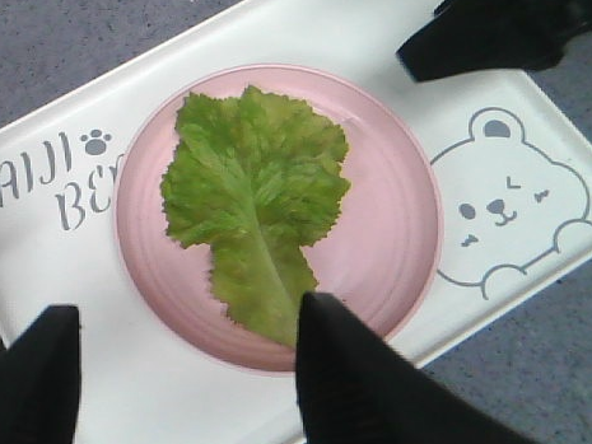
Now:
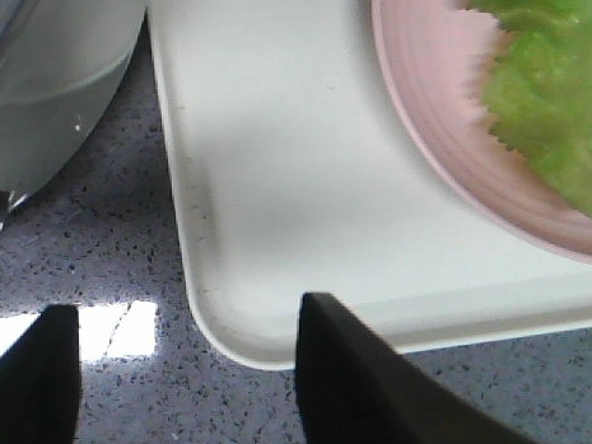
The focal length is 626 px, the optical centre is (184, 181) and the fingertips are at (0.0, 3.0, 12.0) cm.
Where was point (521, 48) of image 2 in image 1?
[220, 260]
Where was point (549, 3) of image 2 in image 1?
[225, 228]
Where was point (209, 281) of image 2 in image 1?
out of view
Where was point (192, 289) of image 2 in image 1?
out of view
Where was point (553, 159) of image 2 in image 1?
[256, 319]
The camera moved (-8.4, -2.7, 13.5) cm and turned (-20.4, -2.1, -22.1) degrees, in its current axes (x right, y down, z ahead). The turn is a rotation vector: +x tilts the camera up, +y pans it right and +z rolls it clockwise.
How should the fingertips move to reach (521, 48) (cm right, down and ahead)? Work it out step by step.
In image 1: (220, 260)
Lens distortion: small
Without the rotation = (220, 260) rotated by (20.4, 2.1, 22.1) degrees = (254, 52)
Disparity in x = 254 - 521 = -267 px
Pixels from centre = 254 - 184 = 70 px
Depth = (focal length * move right - pixels from centre * move ahead) / disparity = (626 * (-8.4) - 70 * 13.5) / (-267) = (-5258.4 - 945) / (-267) = -6203.4 / (-267) = 23.2 cm
Right of the camera = (x - centre x) * depth / focal length = (521 - 184) * 23.2 / 626 = 12.5 cm
Down from the camera = (y - centre y) * depth / focal length = (48 - 181) * 23.2 / 626 = -4.9 cm
Offset = (right, down, depth) - fingertips = (12.5, -4.9, 23.2) - (0.0, 3.0, 12.0) = (12.5, -7.9, 11.2) cm
Between the fingers? no
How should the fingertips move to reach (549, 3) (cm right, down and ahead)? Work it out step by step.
In image 1: (225, 228)
Lens distortion: small
Without the rotation = (225, 228) rotated by (20.4, 2.1, 22.1) degrees = (272, 23)
Disparity in x = 272 - 549 = -277 px
Pixels from centre = 272 - 184 = 88 px
Depth = (focal length * move right - pixels from centre * move ahead) / disparity = (626 * (-8.4) - 88 * 13.5) / (-277) = (-5258.4 - 1188) / (-277) = -6446.4 / (-277) = 23.3 cm
Right of the camera ≈ 13.4 cm
Down from the camera ≈ -6.6 cm
Offset = (right, down, depth) - fingertips = (13.4, -6.6, 23.3) - (0.0, 3.0, 12.0) = (13.4, -9.6, 11.3) cm
Between the fingers? no
